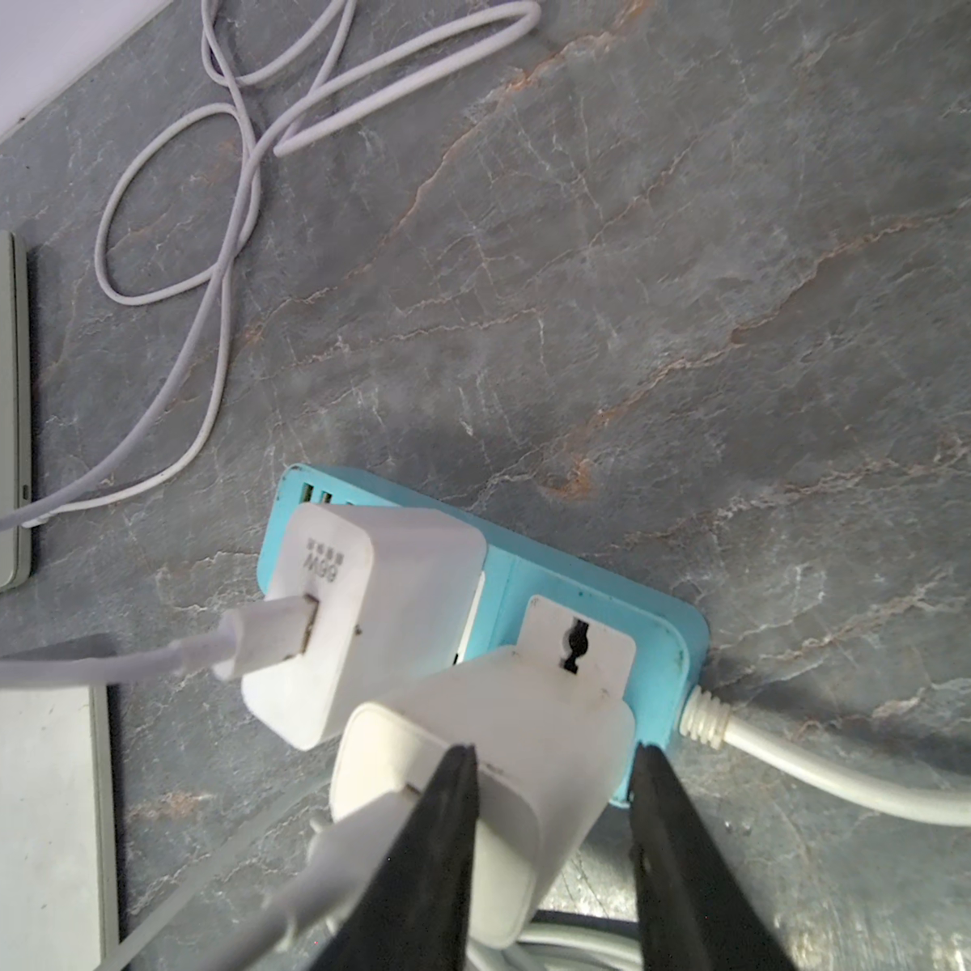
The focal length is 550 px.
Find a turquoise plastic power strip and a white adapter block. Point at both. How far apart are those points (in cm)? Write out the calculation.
Turquoise plastic power strip: pixel (660, 621), depth ≈ 14.3 cm
White adapter block: pixel (547, 722), depth ≈ 11.7 cm
Offset in the image plane ≈ 3.3 cm
Depth offset = 14.3 - 11.7 = 2.6 cm
Distance = √(offset in the image plane² + depth offset²) = √(3.3² + 2.6²) = 4.2 cm
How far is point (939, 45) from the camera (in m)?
0.153
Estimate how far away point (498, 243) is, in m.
0.208
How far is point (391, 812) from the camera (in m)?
0.092
